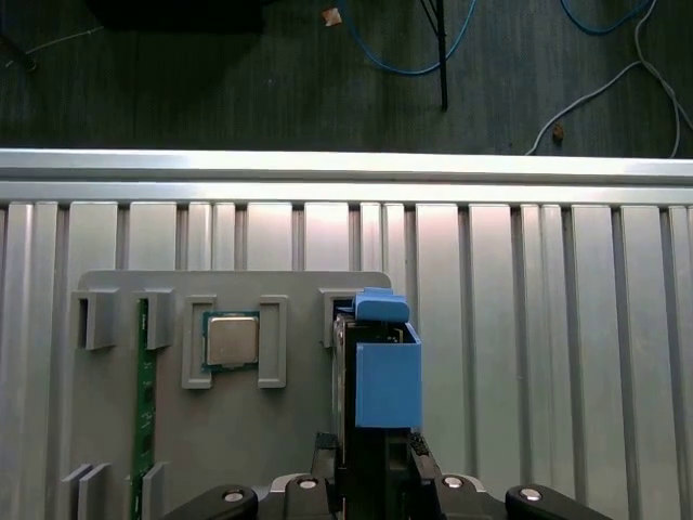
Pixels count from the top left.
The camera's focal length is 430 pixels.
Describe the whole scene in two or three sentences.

A grey fixture plate holding a square processor and a narrow green circuit board lies on a ribbed metal surface. A black gripper with blue parts reaches in from the bottom of the view. Beyond the metal edge is a dark floor with blue and pale cables on it.

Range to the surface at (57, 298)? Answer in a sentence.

I'd say 11.0 inches.

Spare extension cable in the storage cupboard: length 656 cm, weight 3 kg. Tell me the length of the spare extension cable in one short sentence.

The spare extension cable is 656 cm long.

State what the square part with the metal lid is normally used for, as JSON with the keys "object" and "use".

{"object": "computer processor", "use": "carrying out a computer's instructions and calculations"}

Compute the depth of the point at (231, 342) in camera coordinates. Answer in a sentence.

I'd estimate 10.7 inches.

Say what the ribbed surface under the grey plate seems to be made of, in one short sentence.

It seems to be made of bare metal, probably aluminium.

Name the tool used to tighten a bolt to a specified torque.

A torque wrench

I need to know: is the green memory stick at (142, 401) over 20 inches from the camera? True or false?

False.

